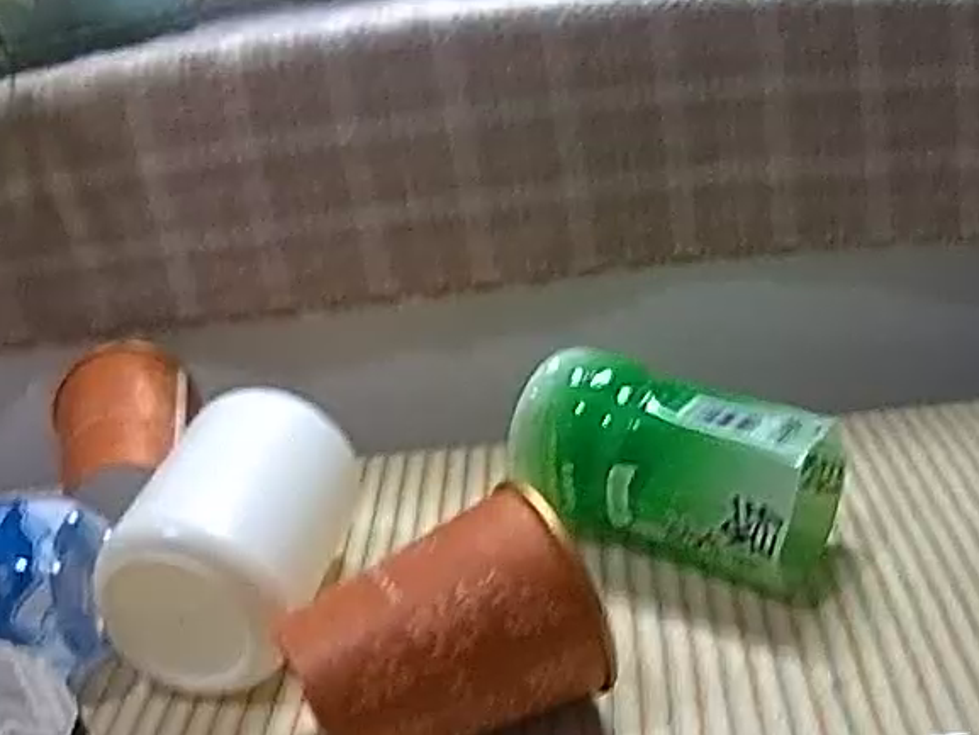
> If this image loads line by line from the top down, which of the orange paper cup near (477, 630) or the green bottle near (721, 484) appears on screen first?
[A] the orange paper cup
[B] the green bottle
B
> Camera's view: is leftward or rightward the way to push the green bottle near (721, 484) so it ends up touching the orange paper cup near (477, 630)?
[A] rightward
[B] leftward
B
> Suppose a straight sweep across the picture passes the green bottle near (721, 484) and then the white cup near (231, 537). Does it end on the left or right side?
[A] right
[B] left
B
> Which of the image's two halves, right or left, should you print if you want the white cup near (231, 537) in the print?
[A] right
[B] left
B
